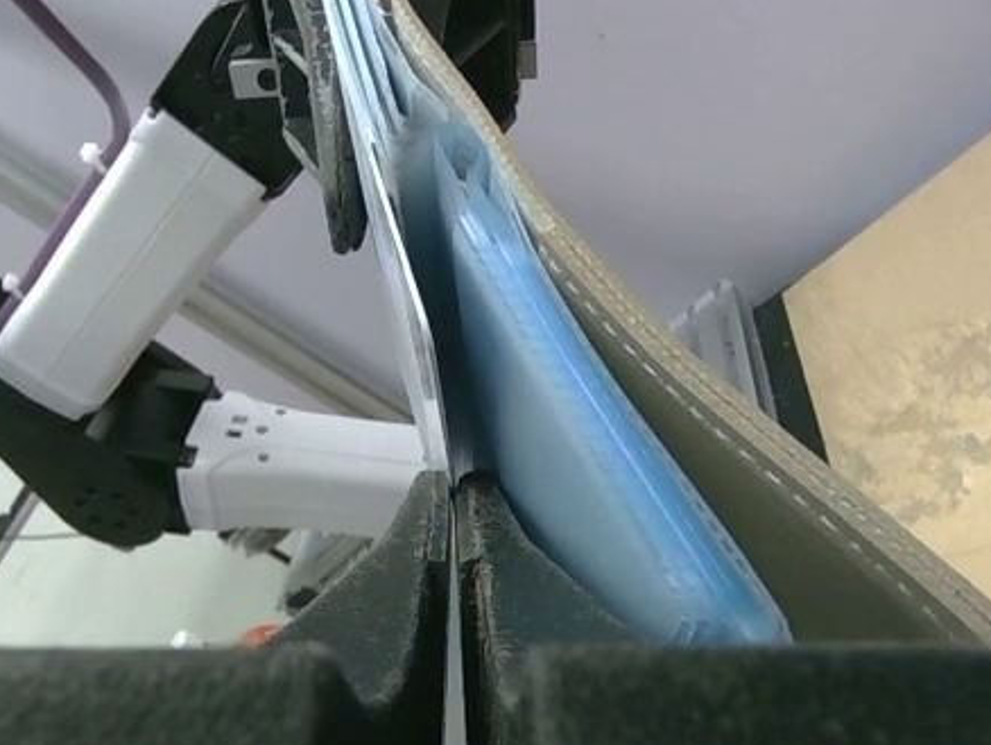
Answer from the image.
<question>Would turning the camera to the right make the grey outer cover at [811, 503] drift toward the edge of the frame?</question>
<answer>no</answer>
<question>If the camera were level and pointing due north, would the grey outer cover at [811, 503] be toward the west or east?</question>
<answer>east</answer>
